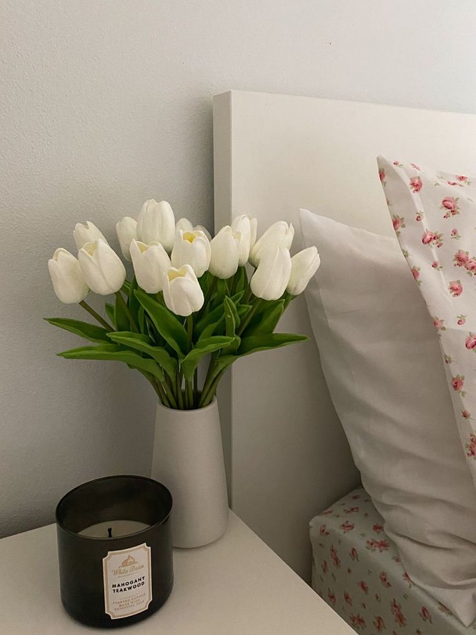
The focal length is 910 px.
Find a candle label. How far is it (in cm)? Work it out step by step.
Pixel: (127, 581)
Edges: (121, 617), (132, 547)
Span in the image = sqrt((132 - 121)^2 + (617 - 547)^2) = 71 px
Physical span: about 6.1 cm
Distance = focal length * physical span / span in the image = 910 * 6.1 / 71 = 78.2 cm
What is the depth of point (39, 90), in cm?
88.6
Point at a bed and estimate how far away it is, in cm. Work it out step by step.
Pixel: (370, 574)
Edges: (318, 514), (425, 634)
Span in the image = sqrt((425 - 318)^2 + (634 - 514)^2) = 161 px
Physical span: about 17.8 cm
Distance = focal length * physical span / span in the image = 910 * 17.8 / 161 = 100.6 cm
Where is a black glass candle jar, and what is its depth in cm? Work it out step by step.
Pixel: (114, 549)
Edges: (108, 627), (122, 476)
Span in the image = sqrt((122 - 108)^2 + (627 - 476)^2) = 152 px
Physical span: about 13.3 cm
Distance = focal length * physical span / span in the image = 910 * 13.3 / 152 = 79.6 cm
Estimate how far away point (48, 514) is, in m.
0.98
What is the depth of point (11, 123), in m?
0.88
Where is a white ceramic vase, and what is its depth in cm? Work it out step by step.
Pixel: (191, 472)
Edges: (183, 411), (202, 544)
Span in the image = sqrt((202 - 183)^2 + (544 - 411)^2) = 134 px
Physical span: about 13.1 cm
Distance = focal length * physical span / span in the image = 910 * 13.1 / 134 = 89.0 cm
